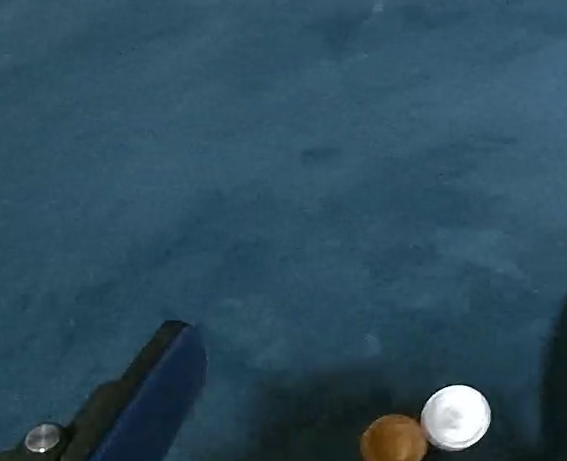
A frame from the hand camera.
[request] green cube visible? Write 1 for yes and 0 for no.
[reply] 0
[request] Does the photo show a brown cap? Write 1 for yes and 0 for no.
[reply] 1
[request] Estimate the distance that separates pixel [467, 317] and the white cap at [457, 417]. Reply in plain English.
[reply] I'd say 2.3 inches.
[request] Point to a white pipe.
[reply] I can't find the white pipe in this picture.
